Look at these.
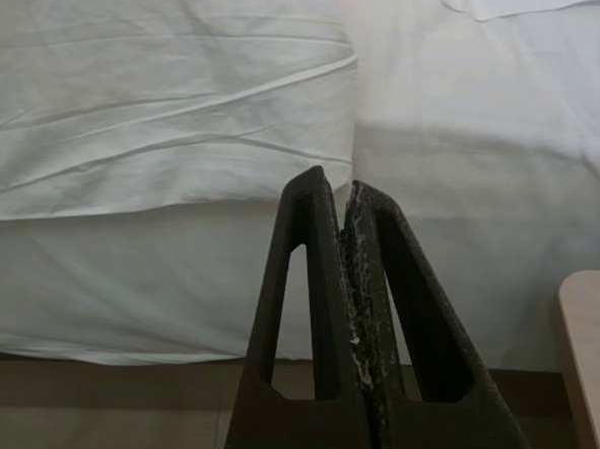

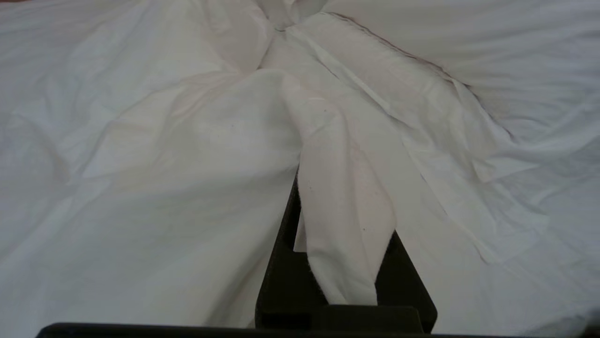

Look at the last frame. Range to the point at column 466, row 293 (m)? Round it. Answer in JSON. {"value_m": 0.37}
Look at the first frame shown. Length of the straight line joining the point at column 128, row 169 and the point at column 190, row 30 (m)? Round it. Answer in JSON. {"value_m": 0.08}
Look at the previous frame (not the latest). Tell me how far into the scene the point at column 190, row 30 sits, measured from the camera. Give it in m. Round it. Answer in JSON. {"value_m": 0.32}
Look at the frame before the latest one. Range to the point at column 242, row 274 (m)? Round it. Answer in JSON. {"value_m": 0.43}
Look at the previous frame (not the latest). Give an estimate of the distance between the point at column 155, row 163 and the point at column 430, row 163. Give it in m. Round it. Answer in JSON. {"value_m": 0.15}
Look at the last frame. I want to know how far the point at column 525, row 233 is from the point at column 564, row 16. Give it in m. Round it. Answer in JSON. {"value_m": 0.29}
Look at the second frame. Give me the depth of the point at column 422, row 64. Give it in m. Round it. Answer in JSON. {"value_m": 0.63}
